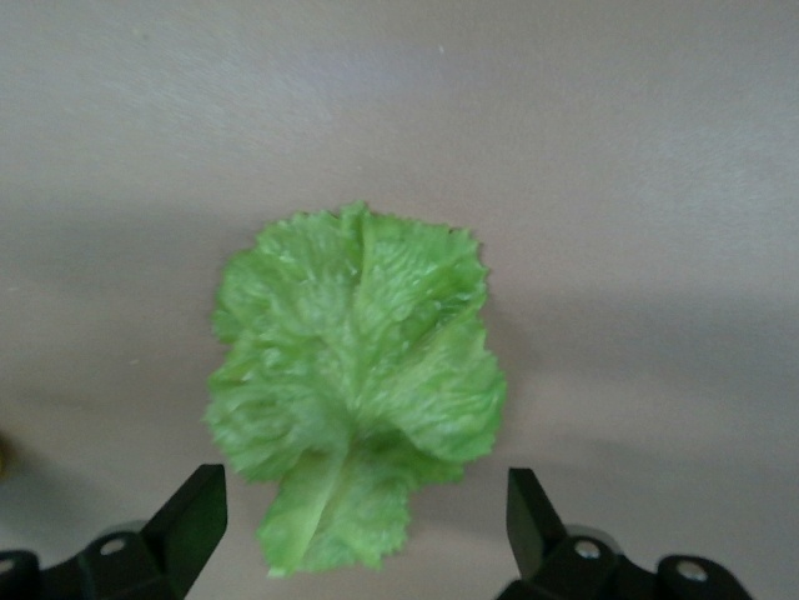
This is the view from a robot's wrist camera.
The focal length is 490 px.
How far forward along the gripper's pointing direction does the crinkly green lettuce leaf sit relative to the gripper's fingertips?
approximately 2.9 centimeters
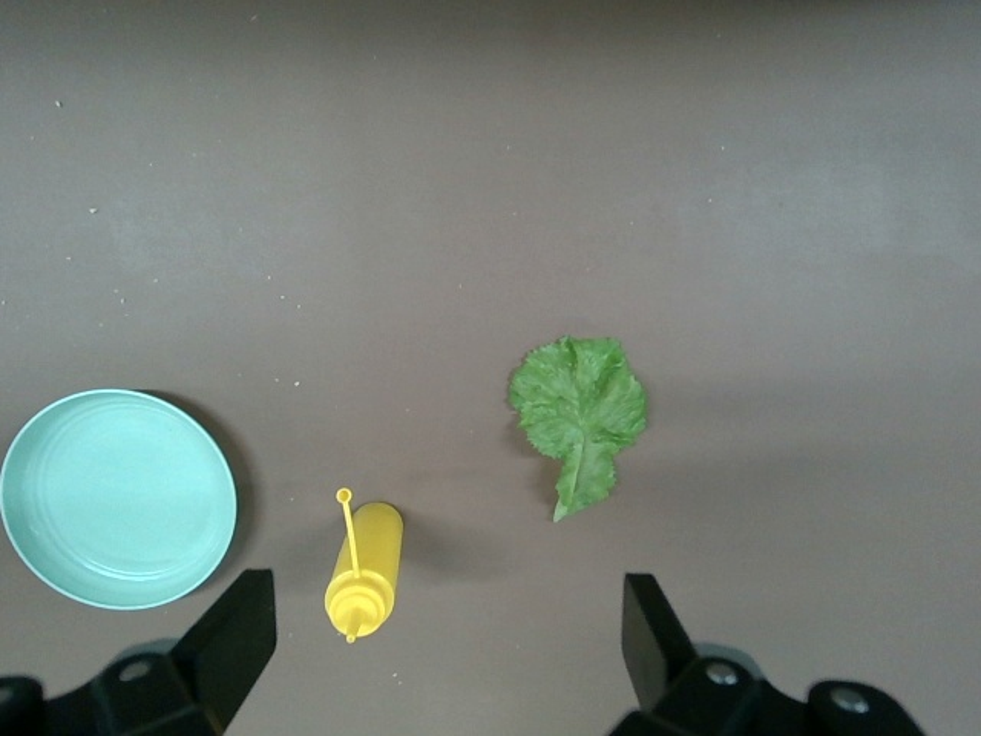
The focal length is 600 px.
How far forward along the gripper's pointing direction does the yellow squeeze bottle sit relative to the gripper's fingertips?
approximately 22.1 centimeters
